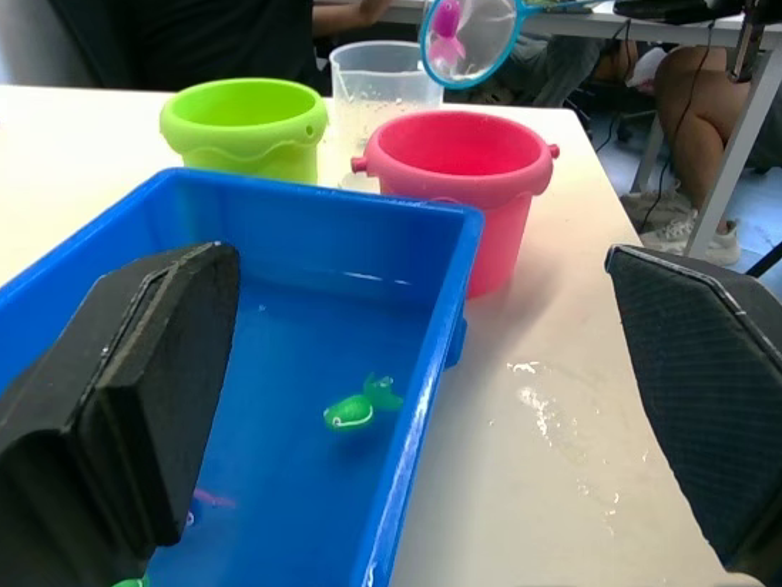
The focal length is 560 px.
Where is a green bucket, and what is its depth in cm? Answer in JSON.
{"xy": [215, 136], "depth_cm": 34.8}
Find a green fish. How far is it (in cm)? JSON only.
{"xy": [355, 412], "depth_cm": 25.0}
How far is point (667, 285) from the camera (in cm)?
8.0
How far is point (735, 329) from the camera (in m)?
0.066
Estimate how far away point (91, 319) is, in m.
0.064
